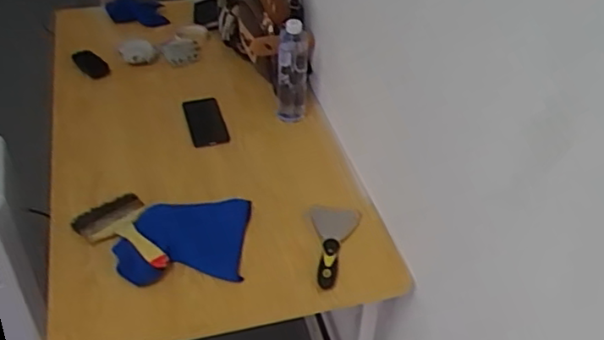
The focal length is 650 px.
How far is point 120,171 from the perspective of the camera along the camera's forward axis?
1.375 meters

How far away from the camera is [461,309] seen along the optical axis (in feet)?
3.303

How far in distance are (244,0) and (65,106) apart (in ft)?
1.540

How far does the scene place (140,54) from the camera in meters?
1.549

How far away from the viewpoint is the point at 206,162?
4.376 feet

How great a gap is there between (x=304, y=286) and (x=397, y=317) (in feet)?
0.673

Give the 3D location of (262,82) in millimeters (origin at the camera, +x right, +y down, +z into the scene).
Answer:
(-90, -200, 1478)

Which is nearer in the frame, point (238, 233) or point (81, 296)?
point (81, 296)

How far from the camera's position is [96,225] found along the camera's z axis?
113.8cm

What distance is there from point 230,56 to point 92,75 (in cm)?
32.9

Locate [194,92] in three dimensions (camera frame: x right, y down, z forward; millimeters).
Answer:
(-240, -174, 1453)

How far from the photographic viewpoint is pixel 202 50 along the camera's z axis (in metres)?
1.577

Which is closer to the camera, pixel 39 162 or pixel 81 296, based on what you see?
pixel 81 296

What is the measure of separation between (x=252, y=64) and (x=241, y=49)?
0.075 m

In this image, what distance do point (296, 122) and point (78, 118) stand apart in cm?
49.4

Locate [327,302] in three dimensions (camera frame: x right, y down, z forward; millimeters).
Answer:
(42, 216, 1058)

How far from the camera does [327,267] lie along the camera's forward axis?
1071 millimetres

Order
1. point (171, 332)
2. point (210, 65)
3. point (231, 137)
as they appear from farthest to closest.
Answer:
point (210, 65)
point (231, 137)
point (171, 332)

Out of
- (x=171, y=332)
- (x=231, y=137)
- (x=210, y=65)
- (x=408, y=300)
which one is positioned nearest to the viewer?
(x=171, y=332)

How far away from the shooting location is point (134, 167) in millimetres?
1372

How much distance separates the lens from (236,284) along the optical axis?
106.7 centimetres

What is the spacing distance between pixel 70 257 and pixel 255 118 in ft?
1.583

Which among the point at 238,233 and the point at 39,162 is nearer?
the point at 238,233
